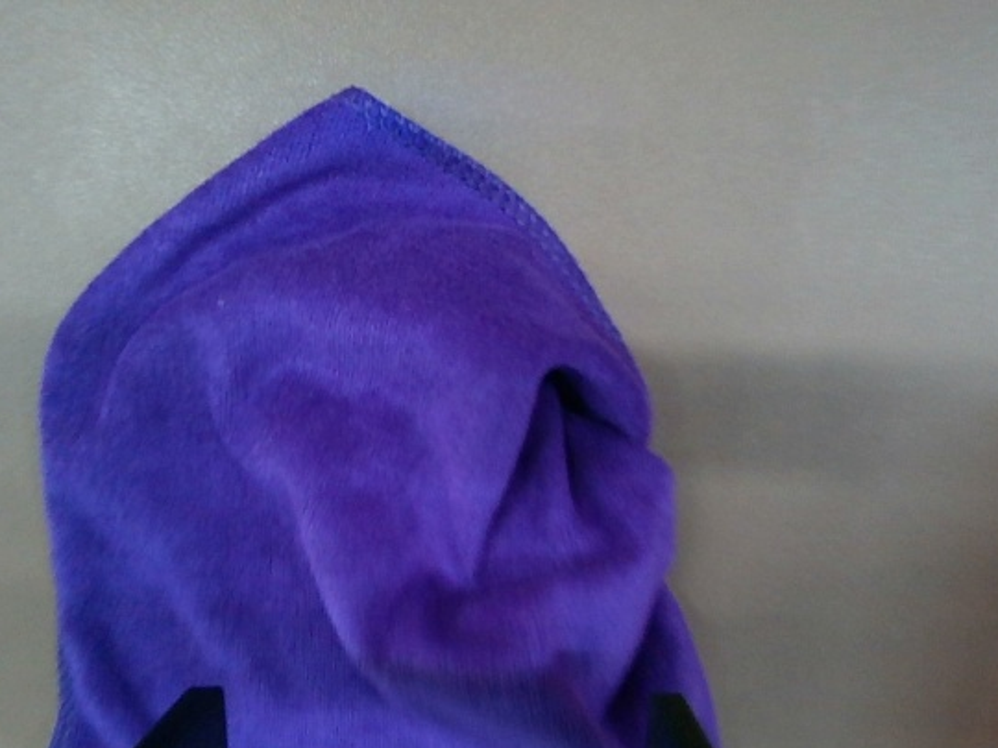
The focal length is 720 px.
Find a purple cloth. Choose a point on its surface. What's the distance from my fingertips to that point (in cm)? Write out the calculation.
Where the fingertips would meet: at (443, 706), depth ≈ 16.4 cm
Purple cloth: at (361, 490), depth ≈ 17.2 cm
Forward = object depth - fingertip depth = 17.2 - 16.4 = 0.8 cm
Right of the fingertips ≈ -2.0 cm
Down from the fingertips ≈ -4.9 cm
Distance = √(forward² + right² + down²) = √(0.8² + (-2.0)² + (-4.9)²) = 5.4 cm
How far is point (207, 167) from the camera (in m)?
0.179
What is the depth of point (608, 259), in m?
0.183
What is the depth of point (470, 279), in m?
0.166
